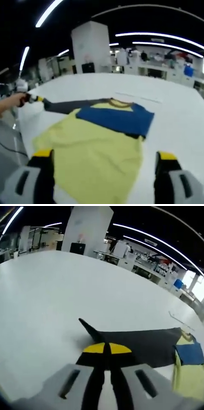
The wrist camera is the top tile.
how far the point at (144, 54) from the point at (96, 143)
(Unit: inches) 259.8 in
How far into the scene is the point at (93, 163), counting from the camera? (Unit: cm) 18.6 cm
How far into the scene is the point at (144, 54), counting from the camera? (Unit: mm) 5062 mm
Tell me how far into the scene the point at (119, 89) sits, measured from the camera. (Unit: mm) 629 mm
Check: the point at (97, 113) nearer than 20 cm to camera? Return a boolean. false
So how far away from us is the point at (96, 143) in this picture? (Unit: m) 0.246 m
